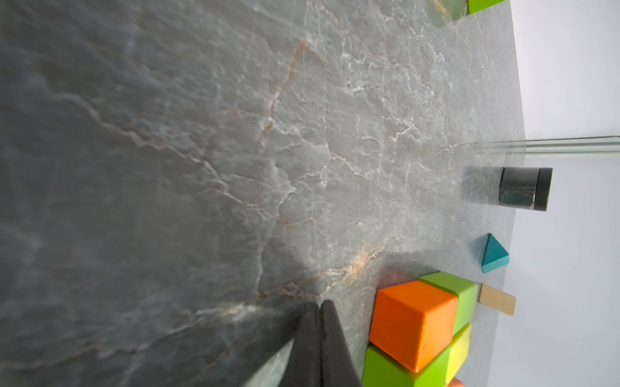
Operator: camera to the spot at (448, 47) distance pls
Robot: Around 17.3 centimetres.
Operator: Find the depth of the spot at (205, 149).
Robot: That's 6.4 centimetres.
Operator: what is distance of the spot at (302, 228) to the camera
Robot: 9.1 centimetres, roughly.
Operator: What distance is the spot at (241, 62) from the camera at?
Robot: Close to 6.8 centimetres.
